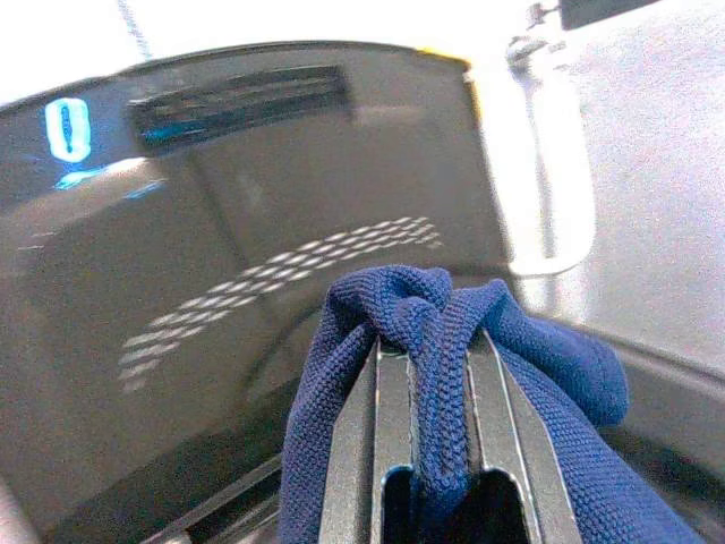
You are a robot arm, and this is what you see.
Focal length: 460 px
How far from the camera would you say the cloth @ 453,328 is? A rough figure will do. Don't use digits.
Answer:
nine centimetres
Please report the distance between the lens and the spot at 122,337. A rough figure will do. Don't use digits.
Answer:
thirty-one centimetres
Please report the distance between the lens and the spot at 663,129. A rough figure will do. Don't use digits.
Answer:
sixty-four centimetres
